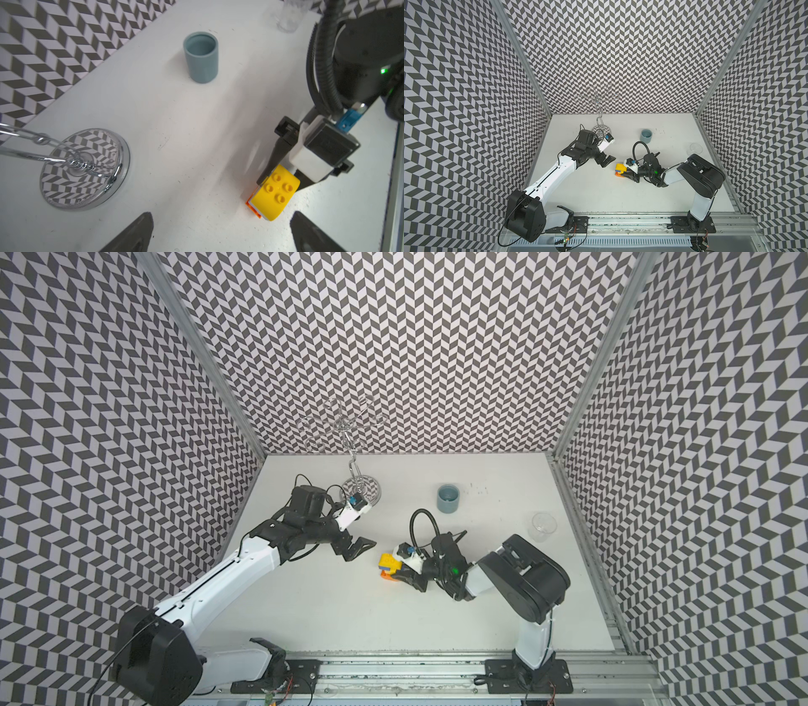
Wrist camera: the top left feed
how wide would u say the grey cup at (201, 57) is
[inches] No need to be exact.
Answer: 3 in
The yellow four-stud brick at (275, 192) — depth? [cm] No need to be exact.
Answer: 18 cm
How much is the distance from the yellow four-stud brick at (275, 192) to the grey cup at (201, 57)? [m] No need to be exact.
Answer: 0.26 m
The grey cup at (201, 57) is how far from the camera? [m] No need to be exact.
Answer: 0.28 m
